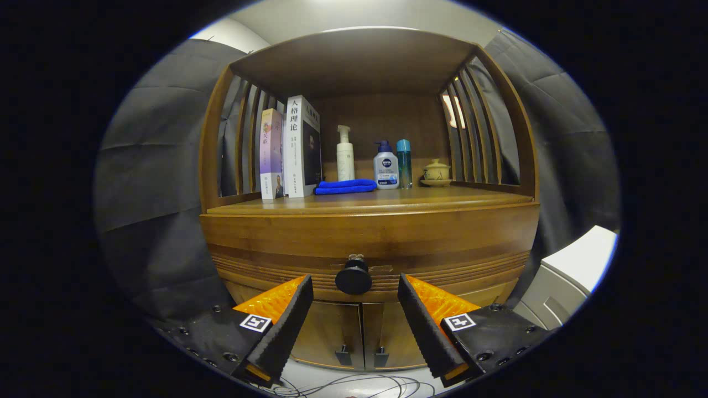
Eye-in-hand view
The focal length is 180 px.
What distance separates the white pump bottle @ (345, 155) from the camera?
43.7 cm
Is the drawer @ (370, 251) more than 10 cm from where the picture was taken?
Yes
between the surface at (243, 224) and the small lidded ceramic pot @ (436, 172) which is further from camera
The small lidded ceramic pot @ (436, 172)
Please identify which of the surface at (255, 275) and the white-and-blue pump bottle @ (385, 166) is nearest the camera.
The surface at (255, 275)
